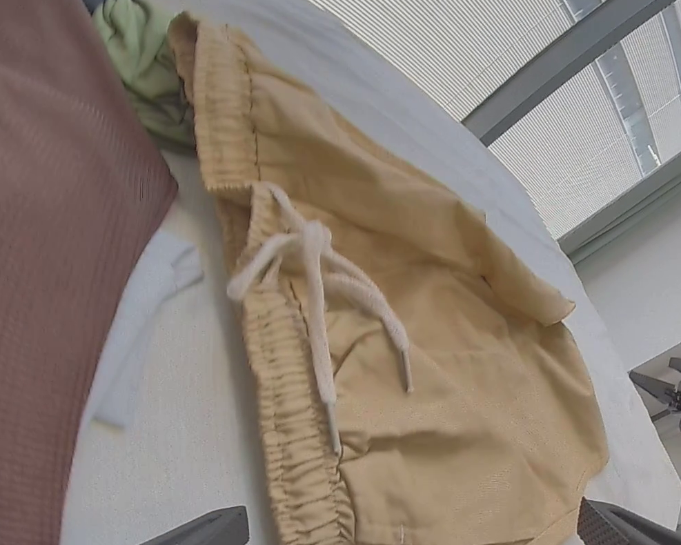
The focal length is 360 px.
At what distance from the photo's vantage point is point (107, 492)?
0.293 ft

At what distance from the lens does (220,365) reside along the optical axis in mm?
143

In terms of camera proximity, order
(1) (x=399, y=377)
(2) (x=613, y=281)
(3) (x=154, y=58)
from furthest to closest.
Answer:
(2) (x=613, y=281)
(3) (x=154, y=58)
(1) (x=399, y=377)

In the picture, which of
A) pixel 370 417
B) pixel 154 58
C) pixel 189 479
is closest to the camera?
pixel 189 479

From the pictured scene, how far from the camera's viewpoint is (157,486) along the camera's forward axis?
0.100 m

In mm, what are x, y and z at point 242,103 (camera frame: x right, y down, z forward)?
(-51, -86, 178)

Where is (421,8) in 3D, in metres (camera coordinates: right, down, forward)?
(0.237, -0.911, 1.077)

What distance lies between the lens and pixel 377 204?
202 millimetres

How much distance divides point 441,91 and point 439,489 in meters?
1.502

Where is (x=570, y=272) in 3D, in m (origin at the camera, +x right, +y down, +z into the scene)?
(0.749, -0.020, 1.031)

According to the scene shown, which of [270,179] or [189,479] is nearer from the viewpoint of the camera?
[189,479]

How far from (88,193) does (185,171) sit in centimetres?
8.3

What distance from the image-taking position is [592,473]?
29.3 cm

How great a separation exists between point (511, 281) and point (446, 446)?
0.185 meters

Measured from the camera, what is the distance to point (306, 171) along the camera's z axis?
0.614ft

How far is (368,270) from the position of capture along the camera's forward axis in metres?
0.220

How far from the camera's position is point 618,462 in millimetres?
360

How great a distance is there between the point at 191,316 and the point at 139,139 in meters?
0.095

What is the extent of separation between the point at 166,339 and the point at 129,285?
0.082ft

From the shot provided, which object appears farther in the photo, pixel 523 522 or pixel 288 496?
pixel 523 522

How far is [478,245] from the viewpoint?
26.1cm

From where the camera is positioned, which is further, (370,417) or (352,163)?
(352,163)

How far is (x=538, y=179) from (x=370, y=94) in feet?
4.594
